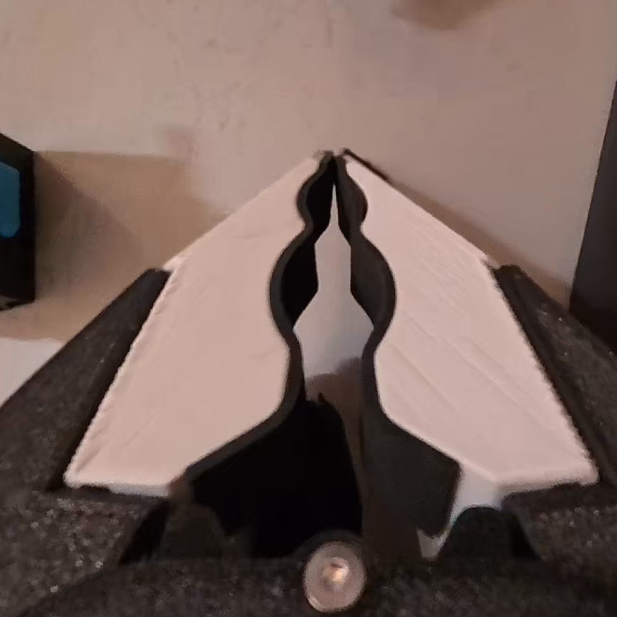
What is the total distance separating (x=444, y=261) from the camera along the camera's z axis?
96 mm

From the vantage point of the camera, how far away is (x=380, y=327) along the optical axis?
96 millimetres

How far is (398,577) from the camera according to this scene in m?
0.056

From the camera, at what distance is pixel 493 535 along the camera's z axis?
0.062 meters

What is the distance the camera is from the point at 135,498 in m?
0.068

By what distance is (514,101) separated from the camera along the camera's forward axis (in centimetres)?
15.4

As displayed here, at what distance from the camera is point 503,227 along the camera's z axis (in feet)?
0.493

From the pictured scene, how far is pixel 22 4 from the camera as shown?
214 millimetres
